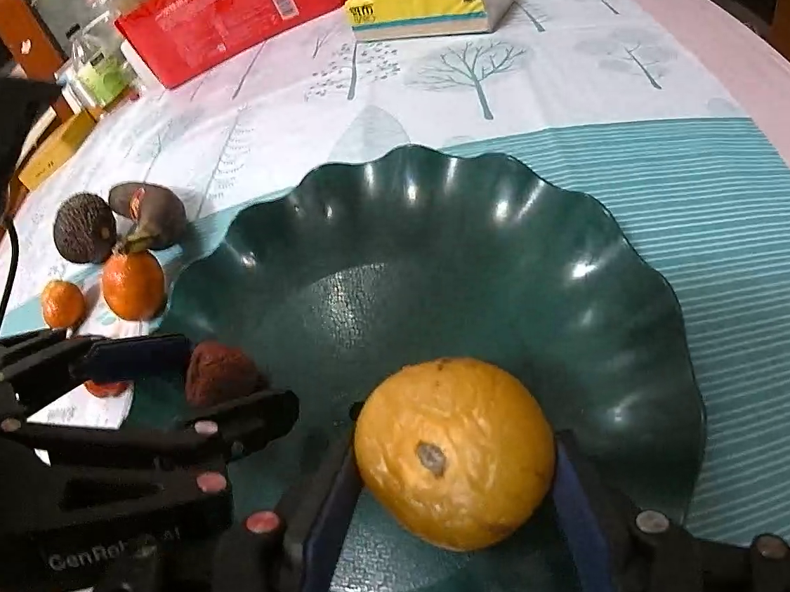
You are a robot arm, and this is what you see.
Camera distance of the dark green wavy bowl (millimeters)?
183mm.
Is the width of the yellow-orange citrus above 90mm?
No.
How do the shrivelled red-brown fruit and the yellow-orange citrus compare, which is closer to the camera?
The yellow-orange citrus.
